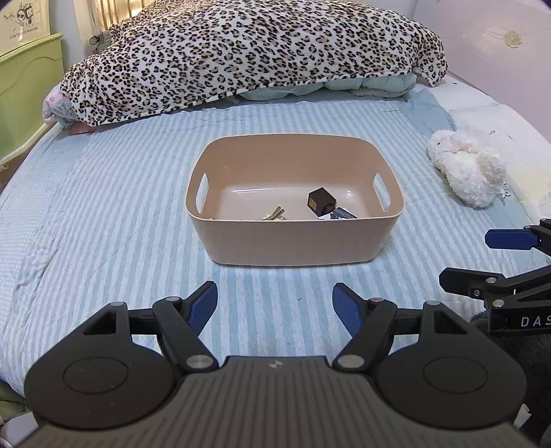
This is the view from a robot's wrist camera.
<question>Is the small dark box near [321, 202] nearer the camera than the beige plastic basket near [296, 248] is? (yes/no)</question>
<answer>No</answer>
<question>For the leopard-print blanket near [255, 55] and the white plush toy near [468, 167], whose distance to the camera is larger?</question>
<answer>The leopard-print blanket</answer>
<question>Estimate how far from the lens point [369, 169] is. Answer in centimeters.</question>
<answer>42 cm</answer>
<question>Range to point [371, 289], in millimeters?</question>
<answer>351 mm</answer>
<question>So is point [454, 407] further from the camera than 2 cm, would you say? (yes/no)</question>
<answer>Yes</answer>
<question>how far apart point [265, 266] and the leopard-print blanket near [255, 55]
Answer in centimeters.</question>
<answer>62 cm</answer>
